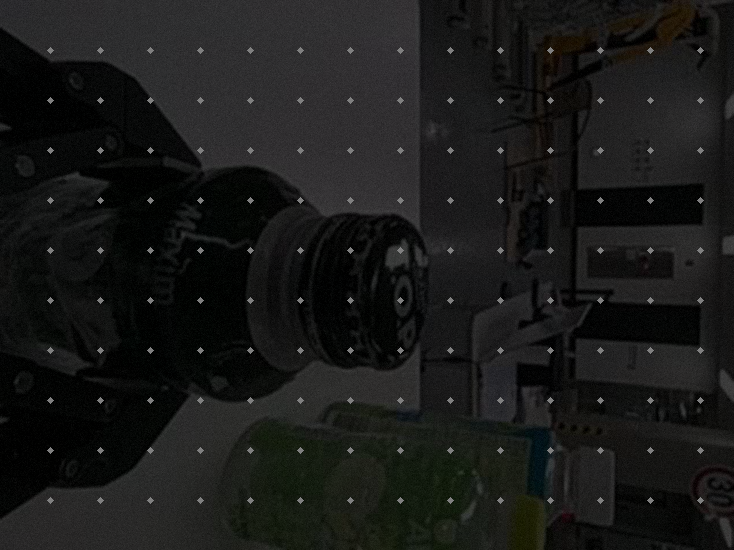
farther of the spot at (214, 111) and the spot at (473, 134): The spot at (473, 134)
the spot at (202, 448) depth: 24.4 cm
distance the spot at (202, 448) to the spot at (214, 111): 16.3 cm
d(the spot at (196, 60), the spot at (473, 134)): 369.3 cm
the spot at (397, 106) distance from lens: 43.9 cm
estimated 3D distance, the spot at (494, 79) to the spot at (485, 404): 353.9 cm
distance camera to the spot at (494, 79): 399.0 cm
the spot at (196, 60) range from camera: 23.5 cm
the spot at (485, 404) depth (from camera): 111.4 cm
